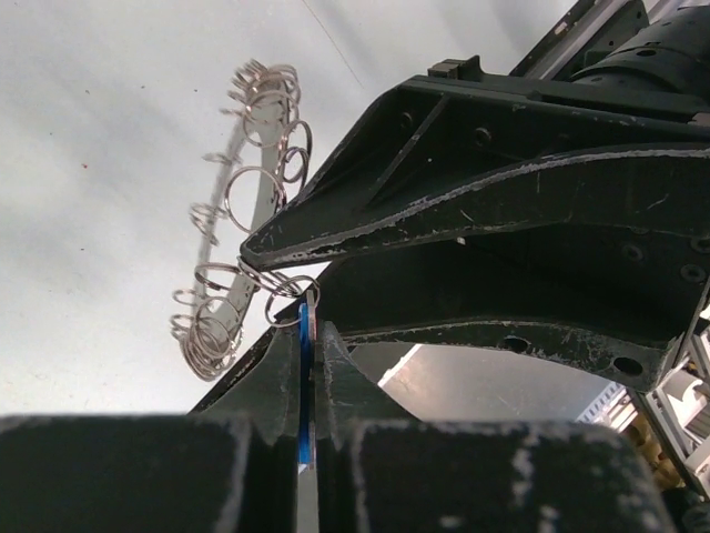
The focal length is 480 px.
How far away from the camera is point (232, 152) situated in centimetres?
36.9

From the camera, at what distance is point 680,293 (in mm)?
141

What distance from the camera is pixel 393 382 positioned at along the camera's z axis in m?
0.530

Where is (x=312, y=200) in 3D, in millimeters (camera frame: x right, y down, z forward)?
(-14, -21, 152)

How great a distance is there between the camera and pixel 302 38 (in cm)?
36.4

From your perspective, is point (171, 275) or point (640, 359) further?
point (171, 275)

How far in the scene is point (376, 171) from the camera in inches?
6.20

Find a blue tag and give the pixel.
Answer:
(304, 389)

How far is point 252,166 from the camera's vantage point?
1.243 feet

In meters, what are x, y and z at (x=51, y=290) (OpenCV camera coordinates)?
(-0.230, 0.018, 0.342)

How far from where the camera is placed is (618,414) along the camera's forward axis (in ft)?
2.528

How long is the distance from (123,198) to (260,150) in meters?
0.111

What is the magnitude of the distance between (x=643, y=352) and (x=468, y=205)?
69 mm

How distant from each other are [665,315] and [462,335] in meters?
0.058

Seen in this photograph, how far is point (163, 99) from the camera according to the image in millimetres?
334

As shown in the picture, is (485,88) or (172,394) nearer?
(485,88)

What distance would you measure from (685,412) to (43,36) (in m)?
1.029

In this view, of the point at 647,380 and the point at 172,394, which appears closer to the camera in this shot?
the point at 647,380
